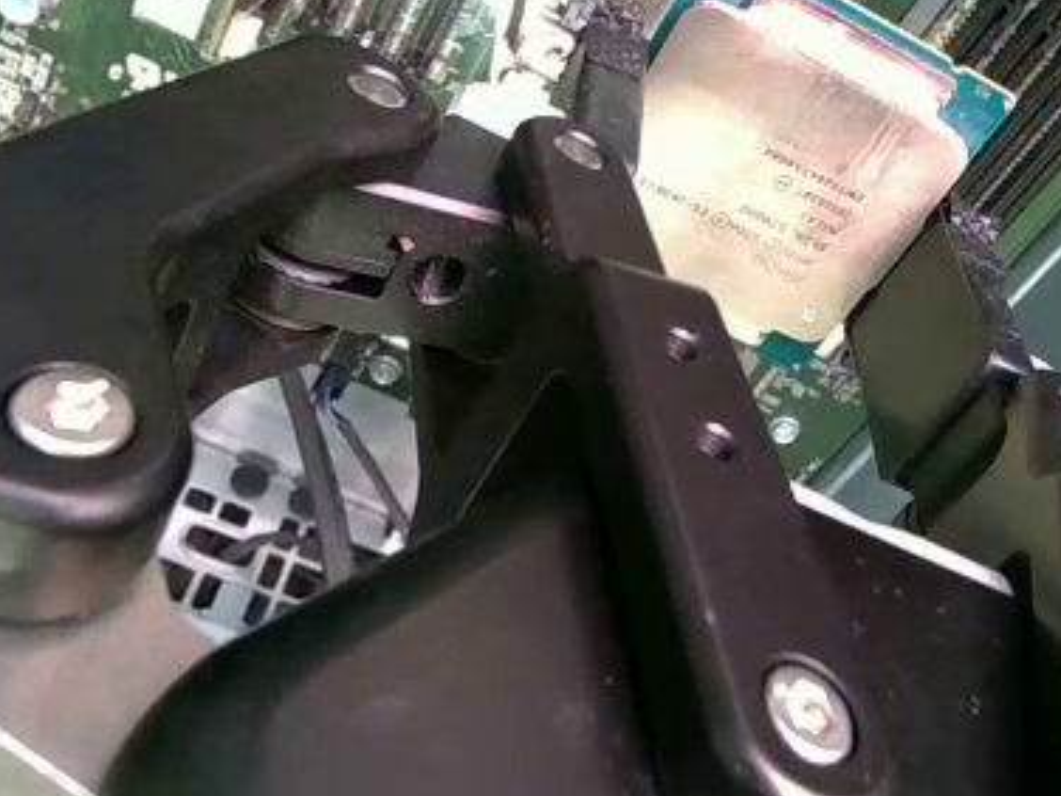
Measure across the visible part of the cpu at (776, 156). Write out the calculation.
Actual size ~ 4.1 cm
Opposite edges: (645, 79), (913, 236)
Apparent size = sqrt((913 - 645)**2 + (236 - 79)**2) = 311 px
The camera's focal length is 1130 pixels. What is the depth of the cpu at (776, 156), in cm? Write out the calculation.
Depth = focal length * actual size / apparent size = 1130 * 4.1 / 311 = 14.9 cm
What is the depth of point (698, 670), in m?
0.06
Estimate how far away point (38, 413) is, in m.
0.06
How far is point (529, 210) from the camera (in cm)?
10.2
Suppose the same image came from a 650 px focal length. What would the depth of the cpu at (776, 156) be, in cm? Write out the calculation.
Depth = focal length * actual size / apparent size = 650 * 4.1 / 311 = 8.6 cm
